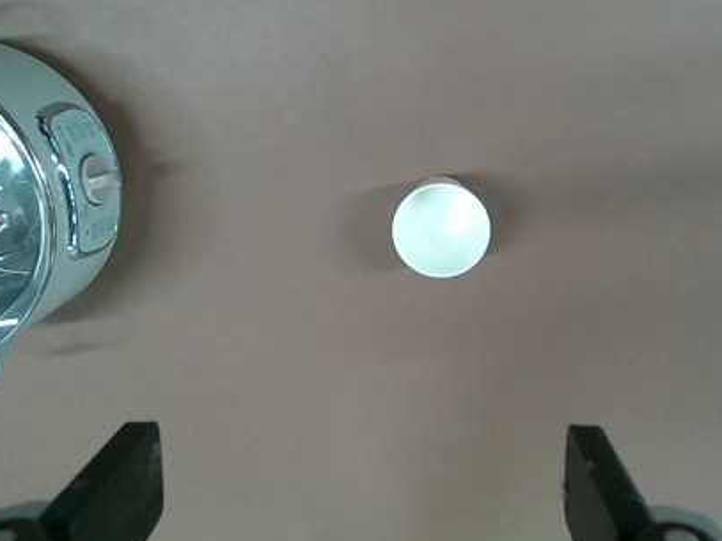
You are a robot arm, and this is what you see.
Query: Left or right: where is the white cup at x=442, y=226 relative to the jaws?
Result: Right.
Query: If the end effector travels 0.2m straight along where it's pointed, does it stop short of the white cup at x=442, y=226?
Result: Yep.
